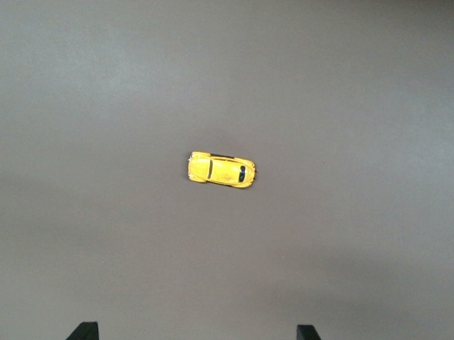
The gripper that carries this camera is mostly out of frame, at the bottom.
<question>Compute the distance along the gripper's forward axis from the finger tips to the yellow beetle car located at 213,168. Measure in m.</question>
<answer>0.370 m.</answer>
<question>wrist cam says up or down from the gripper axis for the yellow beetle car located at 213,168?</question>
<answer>Up.</answer>
